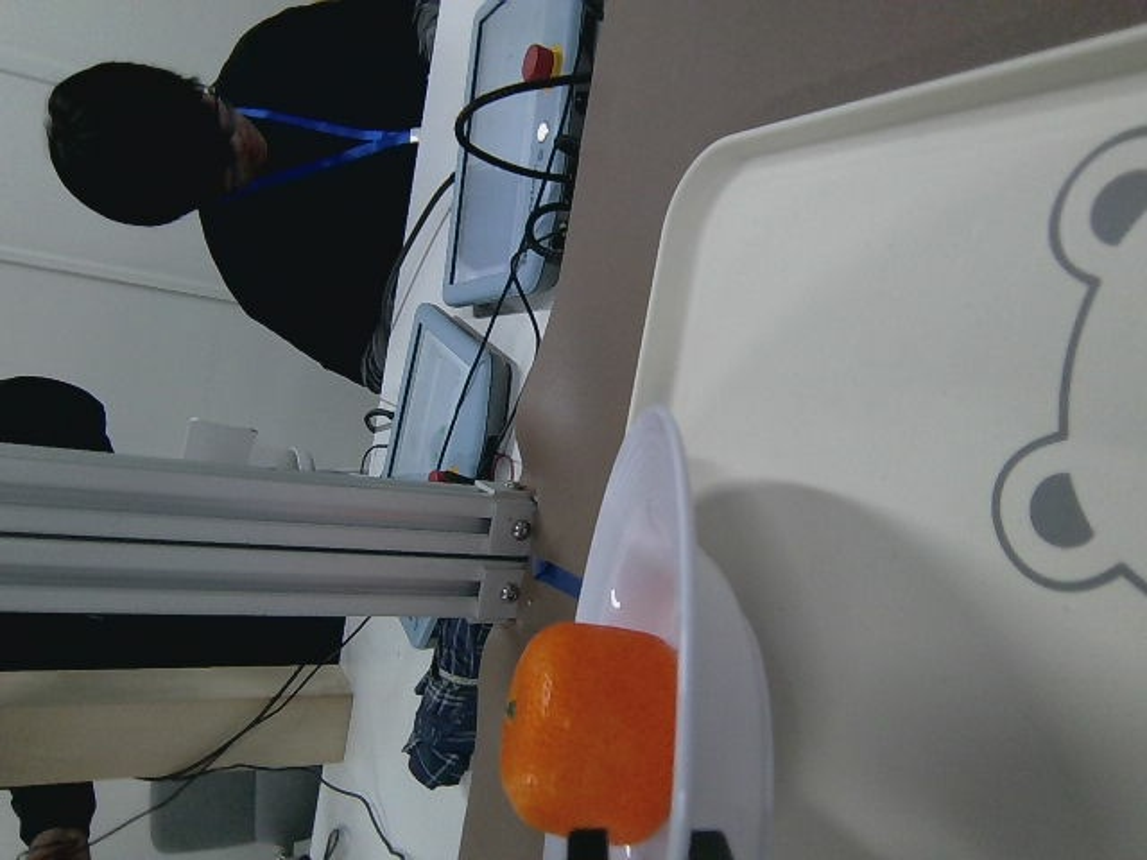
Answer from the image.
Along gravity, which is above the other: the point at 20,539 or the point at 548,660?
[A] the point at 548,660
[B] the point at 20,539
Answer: B
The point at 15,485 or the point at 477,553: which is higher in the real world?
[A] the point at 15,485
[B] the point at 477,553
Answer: A
